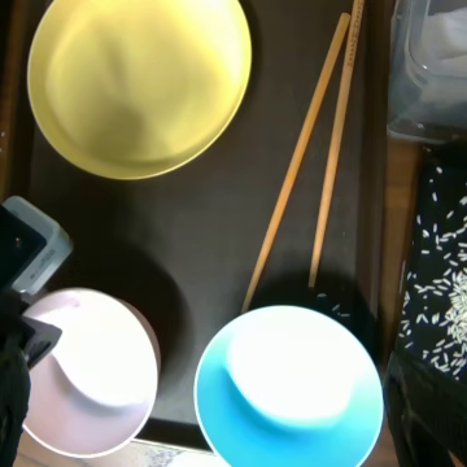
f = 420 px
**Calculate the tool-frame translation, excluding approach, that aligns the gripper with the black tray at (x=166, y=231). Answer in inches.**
Left 1.2 inches, down 2.7 inches.

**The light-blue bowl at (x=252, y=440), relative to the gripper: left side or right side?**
Right.

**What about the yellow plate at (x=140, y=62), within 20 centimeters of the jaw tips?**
No.

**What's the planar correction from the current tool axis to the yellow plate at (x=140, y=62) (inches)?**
Left 2.1 inches, up 2.1 inches.

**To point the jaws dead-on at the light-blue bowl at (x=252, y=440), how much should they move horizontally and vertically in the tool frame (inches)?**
Right 1.4 inches, down 7.3 inches.

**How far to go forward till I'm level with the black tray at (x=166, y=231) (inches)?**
Roughly 9.3 inches.

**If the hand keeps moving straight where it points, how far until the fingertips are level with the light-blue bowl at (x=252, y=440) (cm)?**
Roughly 13.6 centimeters.

